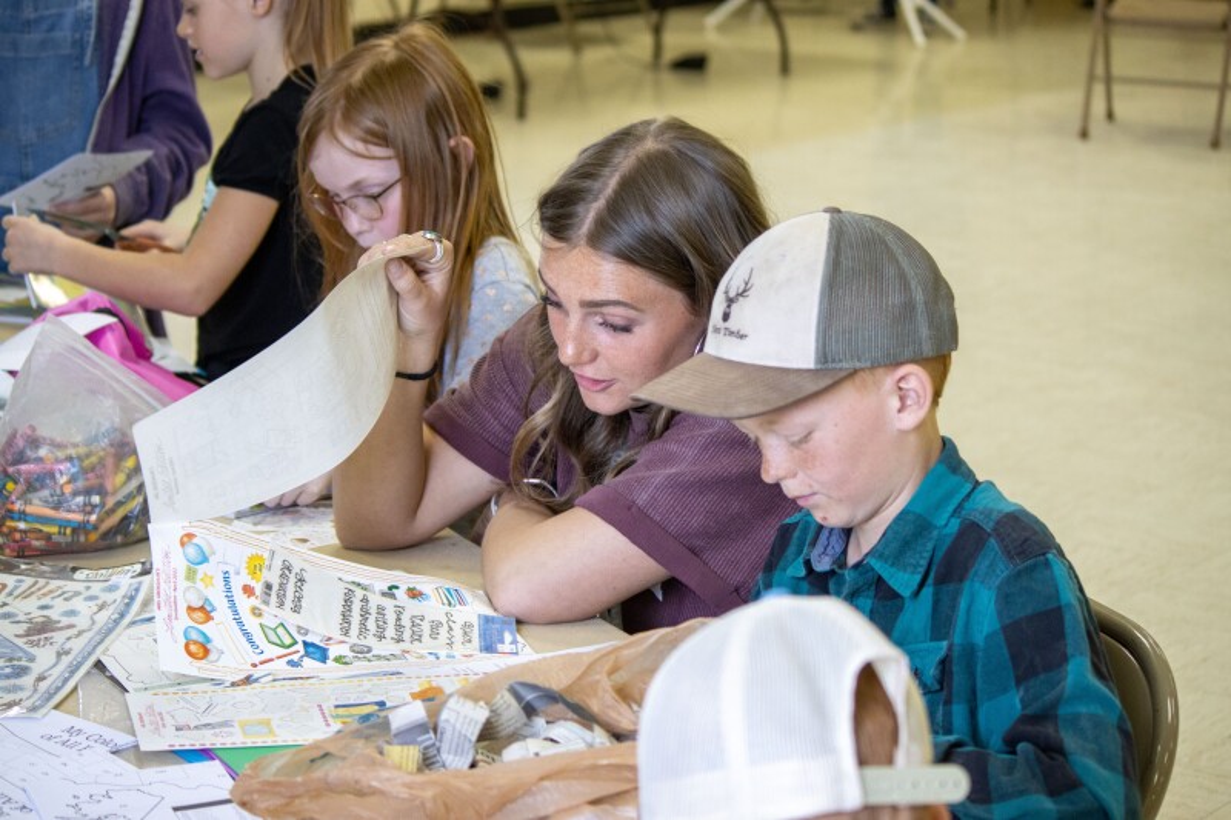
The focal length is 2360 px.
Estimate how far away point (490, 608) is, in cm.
185.8
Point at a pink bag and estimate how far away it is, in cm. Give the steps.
Location: (125, 343)
Opposite edges: (73, 299), (186, 394)
Span in the image = √((186 - 73)² + (394 - 299)²) = 148 px
True span ≈ 13.6 cm
Distance from the camera = focal length · true span / span in the image = 2360 · 13.6 / 148 = 216.9 cm
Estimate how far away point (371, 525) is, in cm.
197.8
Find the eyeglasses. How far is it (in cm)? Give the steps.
Location: (353, 203)
Opposite edges: (313, 206), (403, 177)
Span in the image = √((403 - 313)² + (206 - 177)²) = 95 px
True span ≈ 9.1 cm
Distance from the camera = focal length · true span / span in the image = 2360 · 9.1 / 95 = 226.1 cm
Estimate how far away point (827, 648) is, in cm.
124.4
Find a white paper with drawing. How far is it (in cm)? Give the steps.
Location: (277, 408)
Opposite edges: (151, 510), (394, 316)
Span in the image = √((394 - 151)² + (510 - 316)²) = 311 px
True span ≈ 24.1 cm
Distance from the camera = focal length · true span / span in the image = 2360 · 24.1 / 311 = 182.9 cm
